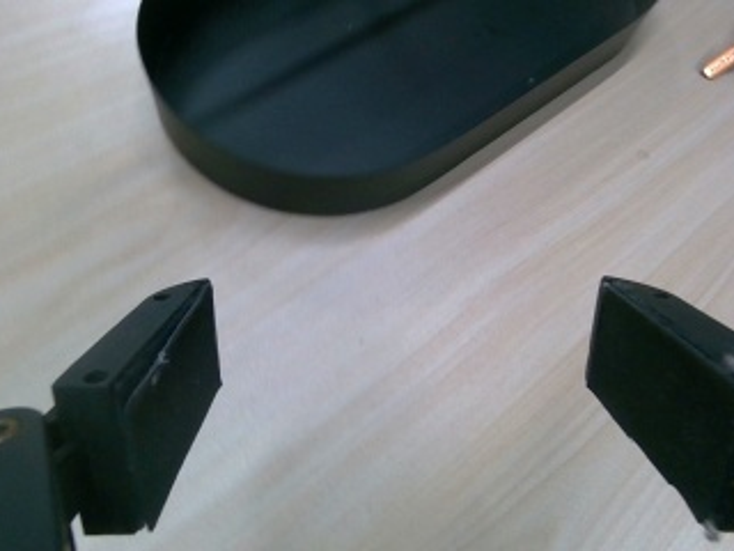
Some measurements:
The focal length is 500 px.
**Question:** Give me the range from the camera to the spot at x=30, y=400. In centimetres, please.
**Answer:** 16.3

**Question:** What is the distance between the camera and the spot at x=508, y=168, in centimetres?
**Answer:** 23.1

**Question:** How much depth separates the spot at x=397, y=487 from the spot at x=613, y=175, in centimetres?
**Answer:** 7.1

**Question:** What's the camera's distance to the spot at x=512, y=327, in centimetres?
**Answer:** 19.8

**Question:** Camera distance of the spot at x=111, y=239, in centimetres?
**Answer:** 18.9

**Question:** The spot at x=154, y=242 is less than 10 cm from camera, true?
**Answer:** No

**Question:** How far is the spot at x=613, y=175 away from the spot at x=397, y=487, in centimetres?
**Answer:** 17.5

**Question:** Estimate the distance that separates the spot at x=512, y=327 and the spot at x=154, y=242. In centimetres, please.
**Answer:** 14.4

